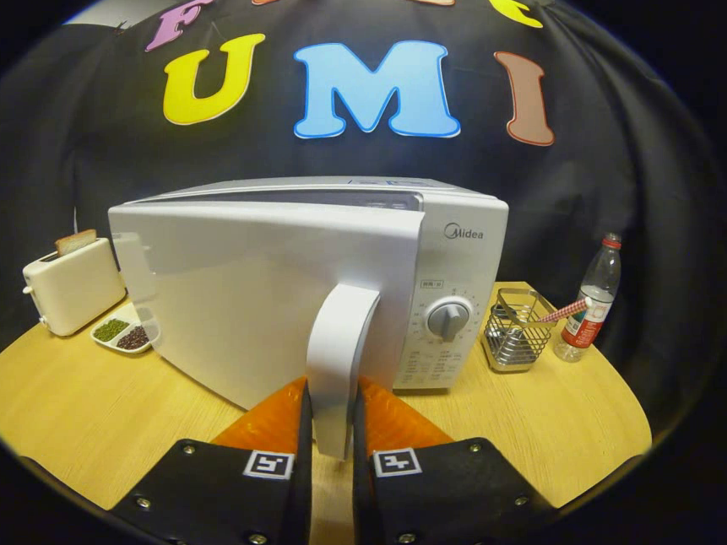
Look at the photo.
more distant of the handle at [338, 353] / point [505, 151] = point [505, 151]
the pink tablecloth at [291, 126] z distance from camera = no pink tablecloth in view
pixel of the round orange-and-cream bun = round orange-and-cream bun not visible
